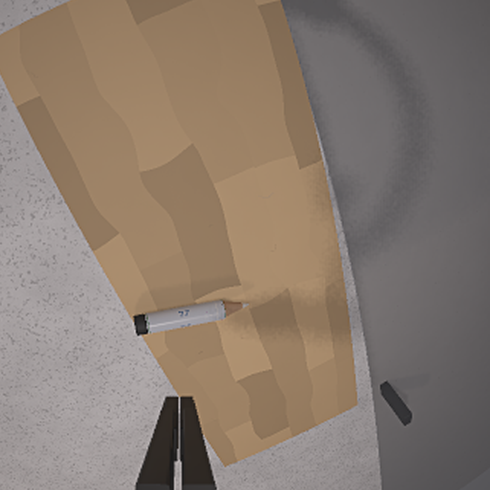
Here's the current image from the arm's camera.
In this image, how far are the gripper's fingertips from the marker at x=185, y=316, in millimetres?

169 mm

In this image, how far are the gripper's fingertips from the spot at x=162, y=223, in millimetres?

171 mm

